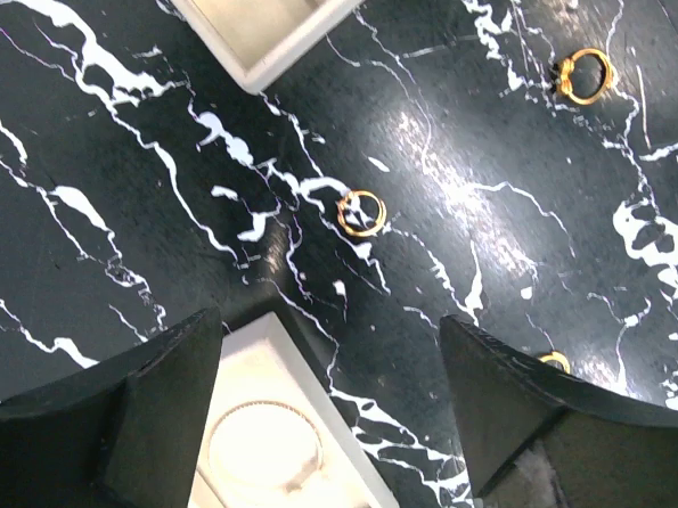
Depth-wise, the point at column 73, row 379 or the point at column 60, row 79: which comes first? the point at column 73, row 379
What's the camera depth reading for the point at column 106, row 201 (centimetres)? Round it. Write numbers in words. twenty centimetres
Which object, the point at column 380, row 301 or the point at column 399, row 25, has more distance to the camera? the point at column 380, row 301
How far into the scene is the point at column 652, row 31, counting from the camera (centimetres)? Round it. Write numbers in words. nineteen centimetres
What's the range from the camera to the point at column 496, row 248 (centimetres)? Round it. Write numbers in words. twenty-one centimetres
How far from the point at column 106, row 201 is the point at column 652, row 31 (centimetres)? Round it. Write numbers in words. twenty-five centimetres
